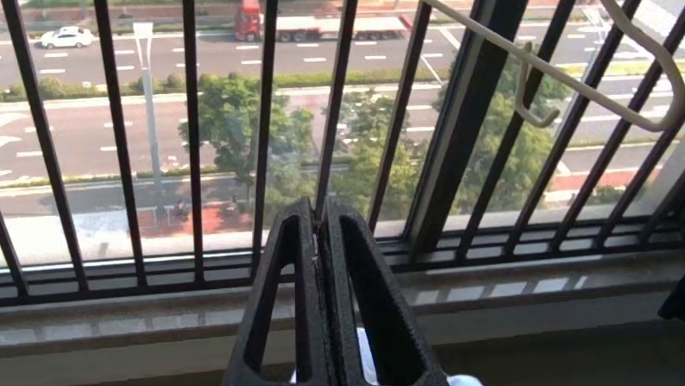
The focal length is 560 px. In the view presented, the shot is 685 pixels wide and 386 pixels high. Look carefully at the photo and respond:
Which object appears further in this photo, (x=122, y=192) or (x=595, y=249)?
(x=595, y=249)

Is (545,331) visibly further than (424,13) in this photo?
Yes

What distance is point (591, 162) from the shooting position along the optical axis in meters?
1.386

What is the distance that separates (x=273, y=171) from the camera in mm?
1146

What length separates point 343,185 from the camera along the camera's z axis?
1231 mm

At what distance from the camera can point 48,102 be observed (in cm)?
90.2

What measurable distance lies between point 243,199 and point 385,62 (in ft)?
1.308

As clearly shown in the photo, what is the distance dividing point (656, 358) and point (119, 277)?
4.958 feet

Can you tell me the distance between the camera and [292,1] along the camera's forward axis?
0.906 metres

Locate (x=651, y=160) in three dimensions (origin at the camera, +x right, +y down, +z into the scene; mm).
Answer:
(709, -71, 1420)

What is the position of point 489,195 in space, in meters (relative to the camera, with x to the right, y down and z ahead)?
(0.324, 0.009, 1.326)

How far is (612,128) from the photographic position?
131.2 cm

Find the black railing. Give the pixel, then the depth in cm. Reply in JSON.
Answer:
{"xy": [111, 95], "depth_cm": 91.0}

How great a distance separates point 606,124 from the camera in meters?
1.295

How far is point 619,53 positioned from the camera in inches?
46.26

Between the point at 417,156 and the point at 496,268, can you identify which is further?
the point at 496,268

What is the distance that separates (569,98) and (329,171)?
49.3 centimetres

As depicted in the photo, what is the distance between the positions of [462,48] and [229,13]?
430mm
